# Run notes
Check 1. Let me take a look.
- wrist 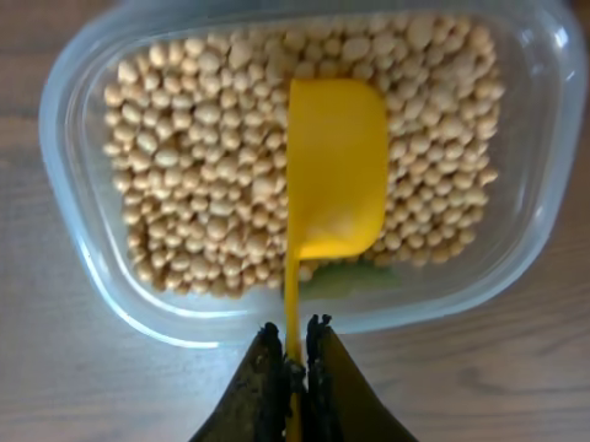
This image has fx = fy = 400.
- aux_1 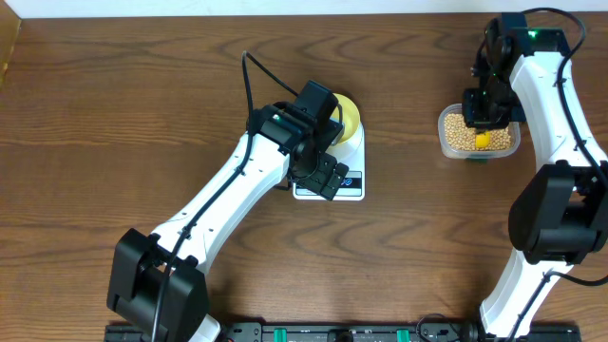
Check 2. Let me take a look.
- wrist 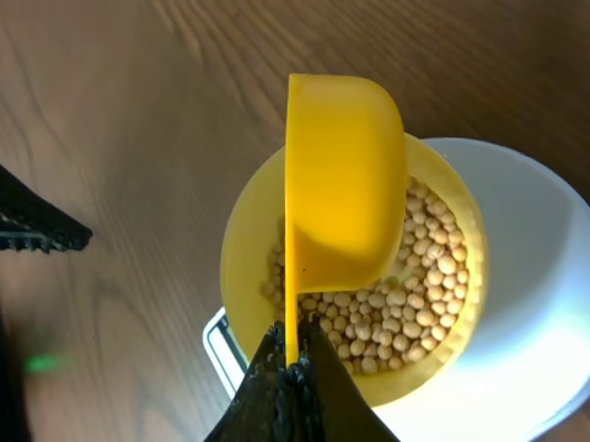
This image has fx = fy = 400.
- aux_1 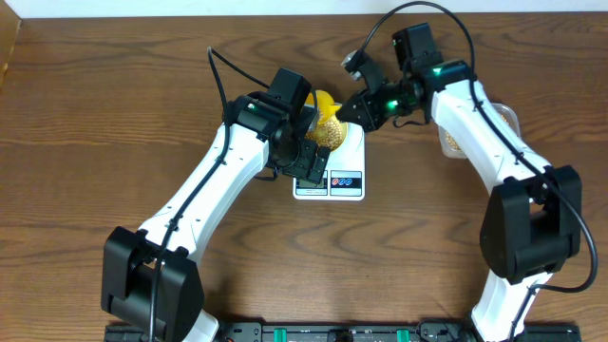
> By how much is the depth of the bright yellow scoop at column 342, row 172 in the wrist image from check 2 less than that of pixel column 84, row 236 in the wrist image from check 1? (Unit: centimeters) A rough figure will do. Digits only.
2
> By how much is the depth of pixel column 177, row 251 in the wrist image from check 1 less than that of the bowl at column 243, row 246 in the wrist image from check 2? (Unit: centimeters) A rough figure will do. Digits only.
6
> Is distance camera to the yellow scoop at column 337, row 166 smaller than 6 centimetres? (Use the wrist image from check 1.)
No.
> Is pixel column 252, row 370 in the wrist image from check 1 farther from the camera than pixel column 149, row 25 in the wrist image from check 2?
No.
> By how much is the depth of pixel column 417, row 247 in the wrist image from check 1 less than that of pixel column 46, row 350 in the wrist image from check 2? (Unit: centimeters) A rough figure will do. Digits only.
23
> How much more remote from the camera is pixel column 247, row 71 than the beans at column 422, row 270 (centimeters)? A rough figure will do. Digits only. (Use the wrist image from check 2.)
14
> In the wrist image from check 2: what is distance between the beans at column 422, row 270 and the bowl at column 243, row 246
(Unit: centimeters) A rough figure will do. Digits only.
9
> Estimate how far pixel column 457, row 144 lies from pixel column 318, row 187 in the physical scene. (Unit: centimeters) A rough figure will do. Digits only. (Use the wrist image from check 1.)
6
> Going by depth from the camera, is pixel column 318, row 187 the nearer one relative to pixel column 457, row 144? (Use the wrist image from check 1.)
Yes.
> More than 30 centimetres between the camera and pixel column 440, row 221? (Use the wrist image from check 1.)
No.
